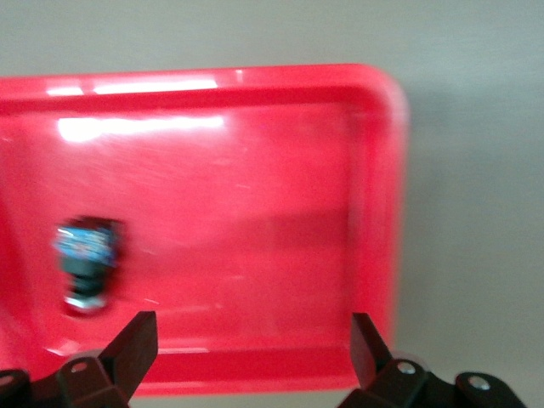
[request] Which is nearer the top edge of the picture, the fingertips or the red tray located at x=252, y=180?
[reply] The red tray located at x=252, y=180 is nearer the top of the picture than the fingertips.
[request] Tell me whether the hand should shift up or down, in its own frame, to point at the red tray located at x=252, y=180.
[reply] For pointing at the red tray located at x=252, y=180, the required vertical shift in the end effector's frame is up.
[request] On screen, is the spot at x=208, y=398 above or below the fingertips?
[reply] The spot at x=208, y=398 appears below the fingertips in the picture.
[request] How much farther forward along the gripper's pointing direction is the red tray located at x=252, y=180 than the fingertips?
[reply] In the pointing direction, the distance still to close between the jaws and the red tray located at x=252, y=180 is 104 mm.
